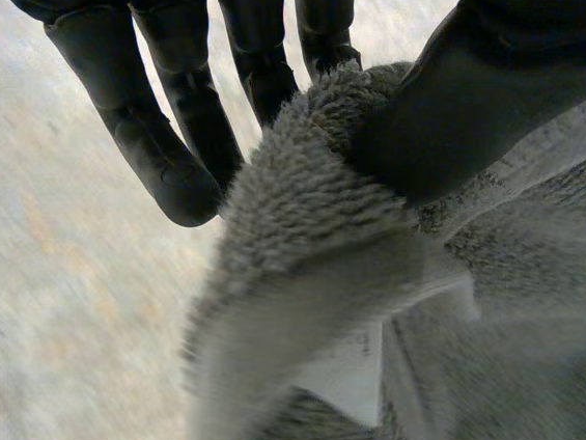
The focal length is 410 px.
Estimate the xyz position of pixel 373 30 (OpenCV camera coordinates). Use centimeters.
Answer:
(16.8, -39.4, 84.3)

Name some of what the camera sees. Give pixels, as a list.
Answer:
- towel (317, 234)

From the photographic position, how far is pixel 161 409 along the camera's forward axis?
24.42 inches

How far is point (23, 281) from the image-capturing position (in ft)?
2.033

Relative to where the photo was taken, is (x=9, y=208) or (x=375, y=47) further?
(x=375, y=47)

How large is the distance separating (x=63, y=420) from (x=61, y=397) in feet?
0.105

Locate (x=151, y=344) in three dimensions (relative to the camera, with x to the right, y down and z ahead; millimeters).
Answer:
(-219, 193, 637)

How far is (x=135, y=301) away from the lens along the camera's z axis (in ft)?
2.117

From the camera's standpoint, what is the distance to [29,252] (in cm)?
62.9

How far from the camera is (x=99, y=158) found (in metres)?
0.676

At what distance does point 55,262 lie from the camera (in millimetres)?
634

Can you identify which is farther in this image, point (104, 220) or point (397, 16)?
point (397, 16)

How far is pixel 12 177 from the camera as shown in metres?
0.645

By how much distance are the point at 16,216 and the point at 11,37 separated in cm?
30.2

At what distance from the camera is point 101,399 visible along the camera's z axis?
0.608 meters

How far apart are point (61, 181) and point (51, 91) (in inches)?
6.08

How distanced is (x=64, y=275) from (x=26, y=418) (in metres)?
0.206
